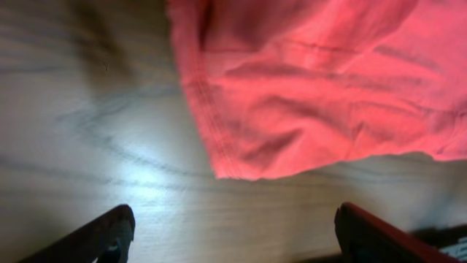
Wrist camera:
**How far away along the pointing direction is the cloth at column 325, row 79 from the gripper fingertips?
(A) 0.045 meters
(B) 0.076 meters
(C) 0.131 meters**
C

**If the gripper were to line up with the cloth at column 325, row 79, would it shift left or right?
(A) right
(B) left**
A

